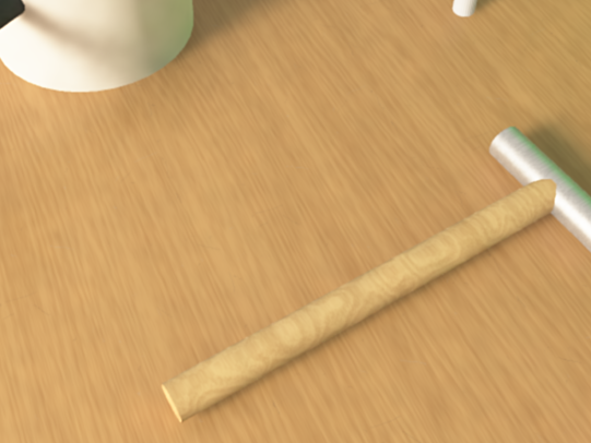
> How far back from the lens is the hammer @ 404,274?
About 49.8 cm.
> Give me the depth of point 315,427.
About 46.4 cm.
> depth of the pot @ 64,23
About 57.6 cm.
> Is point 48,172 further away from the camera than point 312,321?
Yep.
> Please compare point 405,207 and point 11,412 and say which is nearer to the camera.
Point 11,412.
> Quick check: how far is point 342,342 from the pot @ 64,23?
About 30.2 cm.
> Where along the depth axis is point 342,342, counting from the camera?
About 49.7 cm.
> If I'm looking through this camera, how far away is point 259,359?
About 46.5 cm.
